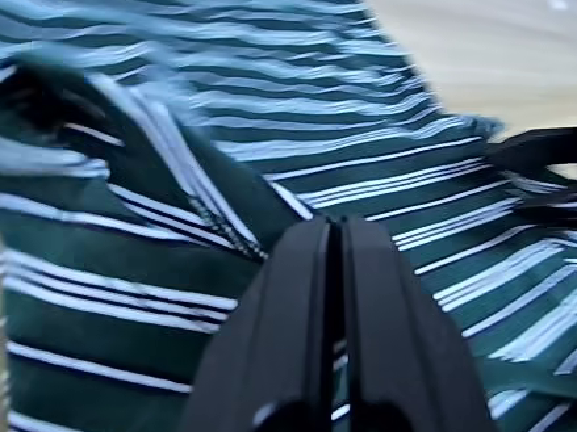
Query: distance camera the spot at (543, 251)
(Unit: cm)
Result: about 26.3 centimetres
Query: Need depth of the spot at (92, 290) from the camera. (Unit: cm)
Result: about 15.3 centimetres
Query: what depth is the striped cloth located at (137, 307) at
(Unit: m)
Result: about 0.156 metres
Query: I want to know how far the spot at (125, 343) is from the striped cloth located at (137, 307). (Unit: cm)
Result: about 1.3 centimetres
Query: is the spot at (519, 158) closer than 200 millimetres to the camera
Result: nope
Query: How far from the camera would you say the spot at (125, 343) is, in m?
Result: about 0.148 metres
